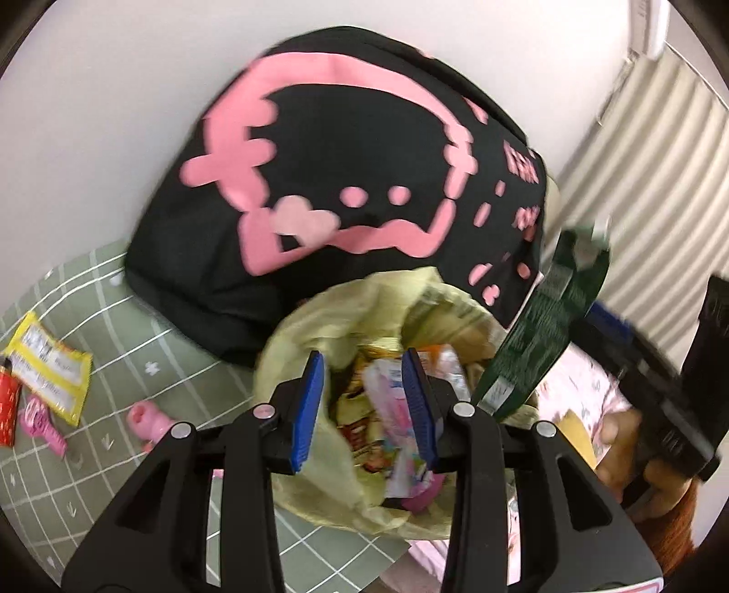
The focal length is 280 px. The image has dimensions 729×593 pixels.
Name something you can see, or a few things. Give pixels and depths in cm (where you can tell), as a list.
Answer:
- yellow wrapper [49,365]
- green checked sheet [136,346]: 19.9 cm
- red wrapper [7,405]
- carton [541,329]: 14.6 cm
- yellow-green trash bag [315,337]: 19.5 cm

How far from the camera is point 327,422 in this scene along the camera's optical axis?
0.164m

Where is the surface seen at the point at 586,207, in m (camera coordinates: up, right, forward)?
(0.556, 1.453, 1.318)

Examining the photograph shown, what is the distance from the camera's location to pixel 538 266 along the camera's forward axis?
812mm

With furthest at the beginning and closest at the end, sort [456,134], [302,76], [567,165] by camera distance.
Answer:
1. [567,165]
2. [456,134]
3. [302,76]

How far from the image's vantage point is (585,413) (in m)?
0.817

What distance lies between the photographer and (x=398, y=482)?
180 millimetres

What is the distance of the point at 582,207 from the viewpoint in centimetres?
134.3

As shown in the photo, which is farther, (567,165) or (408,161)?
(567,165)

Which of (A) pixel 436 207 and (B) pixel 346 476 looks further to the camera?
(A) pixel 436 207

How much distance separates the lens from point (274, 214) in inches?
8.93

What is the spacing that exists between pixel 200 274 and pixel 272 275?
7.1 centimetres

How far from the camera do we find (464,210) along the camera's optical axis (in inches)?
13.61

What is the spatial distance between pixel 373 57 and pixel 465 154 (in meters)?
0.161

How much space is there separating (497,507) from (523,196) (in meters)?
0.658

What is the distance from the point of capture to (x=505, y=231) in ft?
1.828

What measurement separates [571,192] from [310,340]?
6.483ft

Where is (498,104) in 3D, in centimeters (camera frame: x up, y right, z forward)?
(39.9, 28.7, 43.9)
